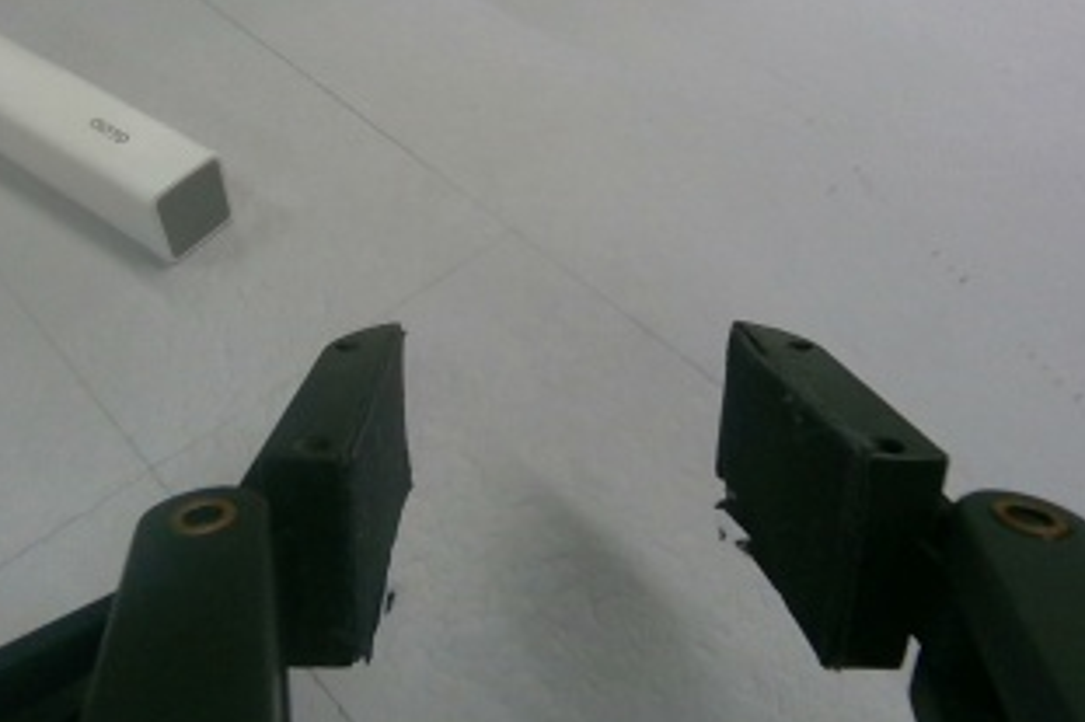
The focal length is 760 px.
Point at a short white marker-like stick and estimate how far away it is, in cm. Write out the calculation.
Location: (47, 123)
Opposite edges: (24, 170), (76, 79)
Size in the image = sqrt((76 - 24)^2 + (170 - 79)^2) = 105 px
Actual size ≈ 2.3 cm
Depth = focal length * actual size / size in the image = 760 * 2.3 / 105 = 16.6 cm
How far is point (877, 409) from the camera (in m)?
0.076
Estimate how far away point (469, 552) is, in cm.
13.1
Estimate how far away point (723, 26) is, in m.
0.243
